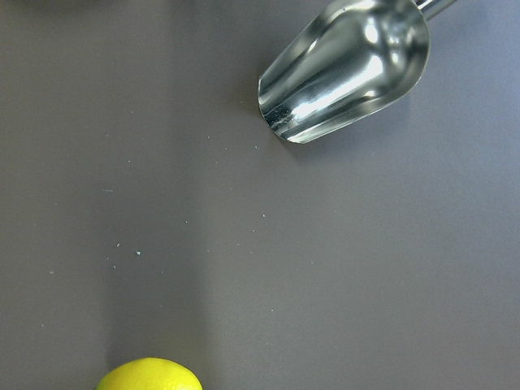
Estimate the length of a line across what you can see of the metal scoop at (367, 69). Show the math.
Real size ≈ 9.7 cm
Edge pixels: (315, 17), (397, 99)
Apparent size = √((397 - 315)² + (99 - 17)²) = 116 px
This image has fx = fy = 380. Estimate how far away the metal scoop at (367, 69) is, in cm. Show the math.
Distance = focal length × real size / apparent size = 380 × 9.7 / 116 = 31.8 cm
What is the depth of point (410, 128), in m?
0.347
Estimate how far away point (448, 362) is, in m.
0.350
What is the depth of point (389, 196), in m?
0.347
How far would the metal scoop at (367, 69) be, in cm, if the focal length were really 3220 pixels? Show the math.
Distance = focal length × real size / apparent size = 3220 × 9.7 / 116 = 269.3 cm
